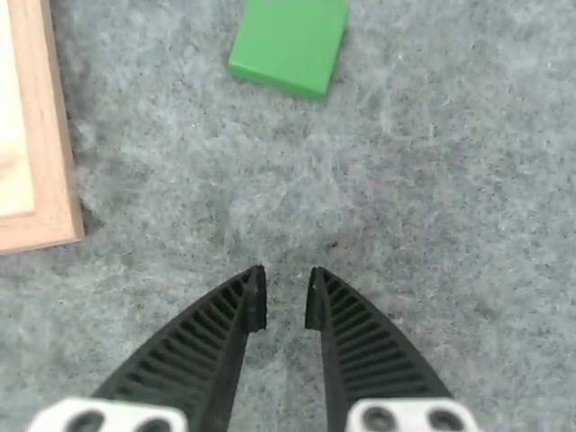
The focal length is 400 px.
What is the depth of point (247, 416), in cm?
13.9
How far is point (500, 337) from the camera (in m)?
0.157
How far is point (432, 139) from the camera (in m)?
0.159
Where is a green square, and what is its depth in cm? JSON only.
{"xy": [290, 43], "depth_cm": 14.3}
